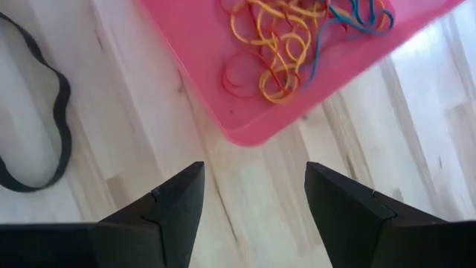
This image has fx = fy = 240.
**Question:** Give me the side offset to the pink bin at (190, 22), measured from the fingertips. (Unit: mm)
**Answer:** Lining my fingers up with the pink bin at (190, 22) takes a sideways move of 52mm to the left.

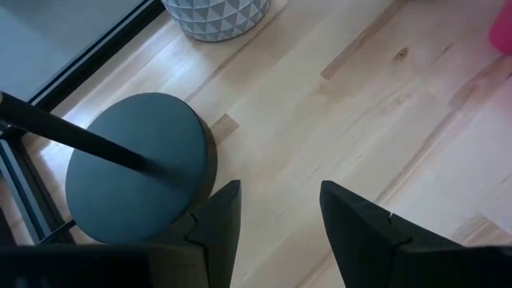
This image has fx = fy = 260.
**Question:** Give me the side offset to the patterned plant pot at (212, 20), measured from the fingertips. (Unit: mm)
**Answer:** Lining my fingers up with the patterned plant pot at (212, 20) takes a sideways move of 59mm to the left.

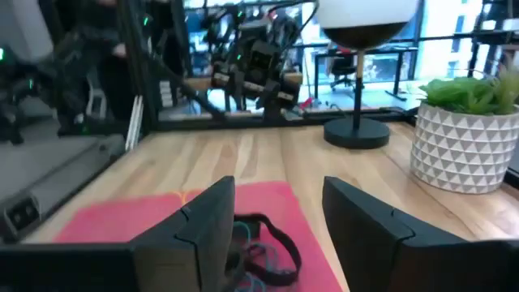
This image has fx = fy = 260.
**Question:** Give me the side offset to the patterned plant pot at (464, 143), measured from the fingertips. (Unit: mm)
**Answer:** Lining my fingers up with the patterned plant pot at (464, 143) takes a sideways move of 284mm to the right.

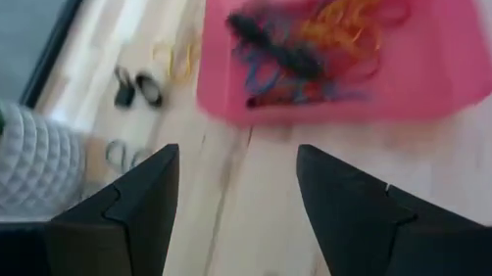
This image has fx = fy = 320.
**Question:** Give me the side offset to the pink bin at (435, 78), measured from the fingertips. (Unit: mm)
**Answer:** Lining my fingers up with the pink bin at (435, 78) takes a sideways move of 215mm to the right.

